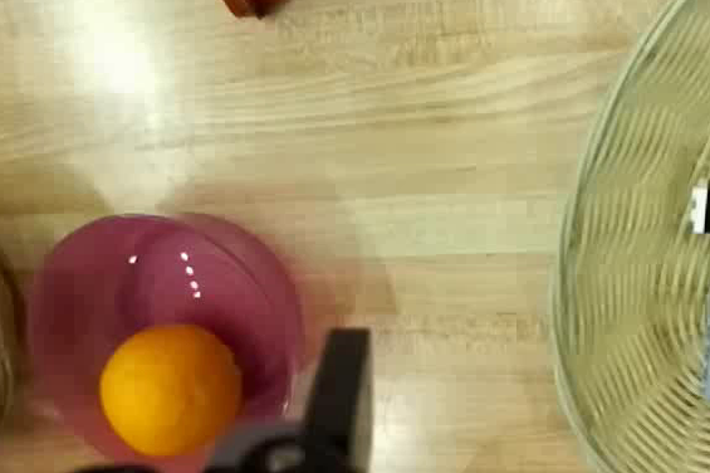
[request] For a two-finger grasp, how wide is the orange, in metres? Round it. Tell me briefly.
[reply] The real width of the orange is roughly 0.05 meters.
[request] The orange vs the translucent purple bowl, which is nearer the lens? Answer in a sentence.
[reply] Between the orange and the translucent purple bowl, the one that comes first in depth is the orange.
